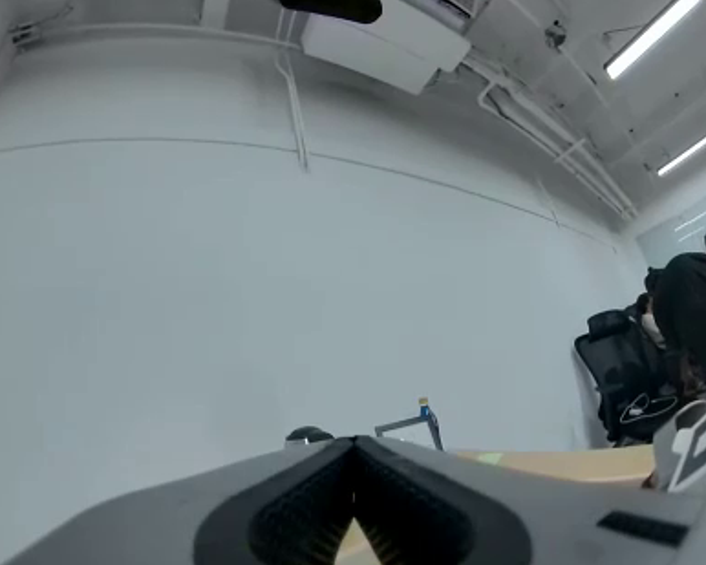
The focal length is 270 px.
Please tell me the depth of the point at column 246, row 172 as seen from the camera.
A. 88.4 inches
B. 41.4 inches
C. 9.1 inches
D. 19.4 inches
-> B. 41.4 inches
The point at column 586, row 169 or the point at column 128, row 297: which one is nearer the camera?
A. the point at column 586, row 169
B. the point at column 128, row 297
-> B. the point at column 128, row 297
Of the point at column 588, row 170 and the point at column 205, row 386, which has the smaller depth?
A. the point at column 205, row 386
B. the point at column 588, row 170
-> A. the point at column 205, row 386
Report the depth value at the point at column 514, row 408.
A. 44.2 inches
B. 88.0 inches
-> A. 44.2 inches
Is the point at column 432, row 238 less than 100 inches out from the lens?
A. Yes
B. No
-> A. Yes
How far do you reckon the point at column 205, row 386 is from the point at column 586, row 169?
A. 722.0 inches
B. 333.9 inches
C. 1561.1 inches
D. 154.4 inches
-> D. 154.4 inches
